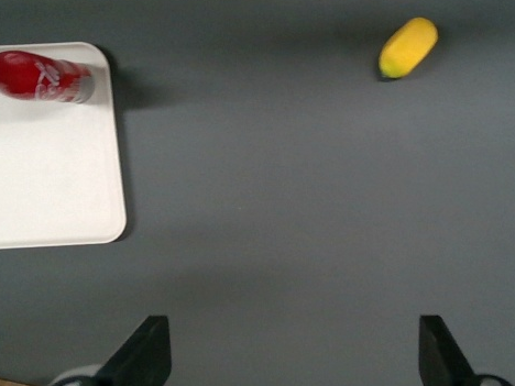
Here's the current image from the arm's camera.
[request] is the yellow oval fruit at (413, 42) left of the jaws
[1] No
[2] Yes
[reply] [1] No
[request] how to center the jaws on the bottle at (23, 75)? left or right, up or down, how much
[1] left by 29.1 cm, up by 12.2 cm
[2] right by 29.1 cm, up by 12.2 cm
[3] right by 29.1 cm, down by 12.2 cm
[4] left by 29.1 cm, down by 12.2 cm
[reply] [1] left by 29.1 cm, up by 12.2 cm
[request] gripper pushed 30 cm where it points... still short of the yellow oval fruit at (413, 42)?
[1] Yes
[2] No
[reply] [1] Yes
[request] After a 12 cm push forward along its pointing axis, is the end effector still shy of the bottle at (23, 75)?
[1] No
[2] Yes
[reply] [2] Yes
